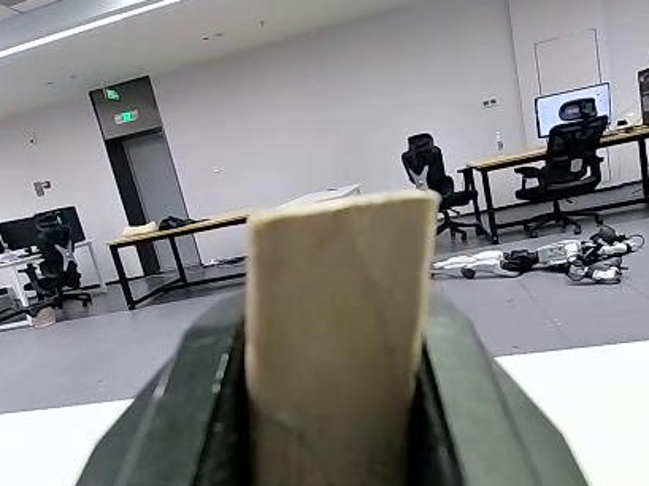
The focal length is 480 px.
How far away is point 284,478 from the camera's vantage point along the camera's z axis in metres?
0.066

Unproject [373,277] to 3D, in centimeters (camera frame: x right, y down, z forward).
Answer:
(0.6, 0.4, 6.0)

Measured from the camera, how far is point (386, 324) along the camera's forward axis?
0.062 m

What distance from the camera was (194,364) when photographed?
0.067m

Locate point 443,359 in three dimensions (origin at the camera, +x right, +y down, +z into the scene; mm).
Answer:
(16, 16, 65)

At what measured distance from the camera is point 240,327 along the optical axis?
0.071 metres

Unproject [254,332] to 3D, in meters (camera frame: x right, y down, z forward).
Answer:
(-0.009, 0.012, 0.062)

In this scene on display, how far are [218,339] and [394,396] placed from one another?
26 millimetres

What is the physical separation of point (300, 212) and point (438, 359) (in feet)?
0.091

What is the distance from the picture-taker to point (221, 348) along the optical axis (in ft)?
0.222

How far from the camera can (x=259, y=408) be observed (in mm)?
64

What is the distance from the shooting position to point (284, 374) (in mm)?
62

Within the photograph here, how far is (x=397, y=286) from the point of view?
0.061 m

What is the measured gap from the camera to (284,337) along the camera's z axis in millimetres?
61
